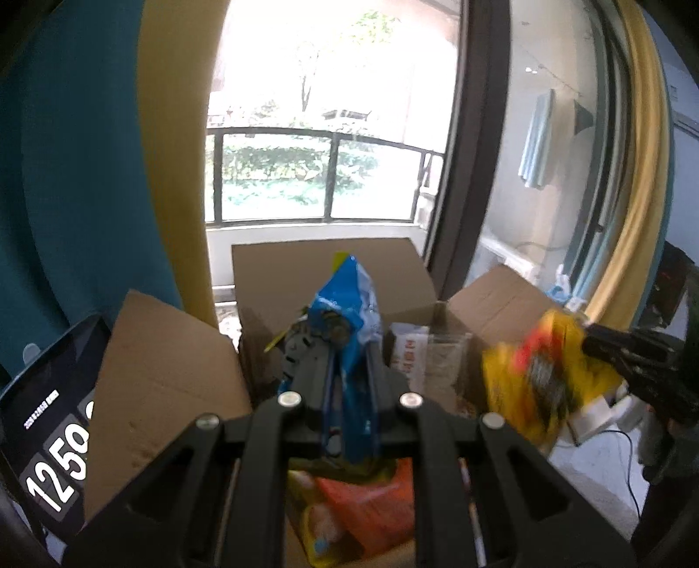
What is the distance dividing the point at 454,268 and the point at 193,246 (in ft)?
1.25

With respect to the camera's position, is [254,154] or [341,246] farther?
[254,154]

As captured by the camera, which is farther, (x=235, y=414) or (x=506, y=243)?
(x=506, y=243)

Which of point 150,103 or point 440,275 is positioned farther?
point 440,275

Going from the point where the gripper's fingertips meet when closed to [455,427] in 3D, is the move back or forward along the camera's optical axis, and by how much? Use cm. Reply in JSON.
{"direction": "back", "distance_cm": 6.2}

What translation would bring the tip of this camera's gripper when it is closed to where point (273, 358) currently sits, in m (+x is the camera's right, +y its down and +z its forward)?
(-0.079, 0.046, 0.144)

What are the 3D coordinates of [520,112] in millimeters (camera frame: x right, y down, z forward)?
(1204, -1186, 1289)

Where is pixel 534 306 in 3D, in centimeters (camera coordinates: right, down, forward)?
(24.4, 2.9, 28.8)

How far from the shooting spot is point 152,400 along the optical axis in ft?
0.38

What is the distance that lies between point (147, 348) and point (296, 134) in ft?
5.49

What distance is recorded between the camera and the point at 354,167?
1.78 m

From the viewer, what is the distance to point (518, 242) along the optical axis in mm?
1574

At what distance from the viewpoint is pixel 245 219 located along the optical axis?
1614 millimetres

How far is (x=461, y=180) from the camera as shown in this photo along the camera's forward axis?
0.37 meters

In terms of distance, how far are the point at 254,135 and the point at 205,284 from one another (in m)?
1.49

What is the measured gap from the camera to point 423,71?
177.9cm

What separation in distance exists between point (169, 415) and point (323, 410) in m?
0.11

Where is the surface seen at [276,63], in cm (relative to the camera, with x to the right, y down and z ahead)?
(-43.4, -136.2, 120.4)

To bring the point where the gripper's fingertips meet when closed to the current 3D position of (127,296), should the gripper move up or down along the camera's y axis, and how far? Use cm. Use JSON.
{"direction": "up", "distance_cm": 2.5}

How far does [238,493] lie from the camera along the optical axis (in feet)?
0.14

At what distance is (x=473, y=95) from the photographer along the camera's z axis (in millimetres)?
298

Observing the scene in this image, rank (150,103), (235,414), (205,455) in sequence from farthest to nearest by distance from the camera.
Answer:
(235,414) > (150,103) > (205,455)

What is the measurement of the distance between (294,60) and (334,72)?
0.31 meters

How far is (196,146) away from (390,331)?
28.6cm

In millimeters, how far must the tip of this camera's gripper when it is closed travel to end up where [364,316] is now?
27

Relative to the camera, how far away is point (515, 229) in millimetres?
1592

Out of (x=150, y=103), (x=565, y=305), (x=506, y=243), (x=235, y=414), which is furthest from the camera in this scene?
(x=506, y=243)
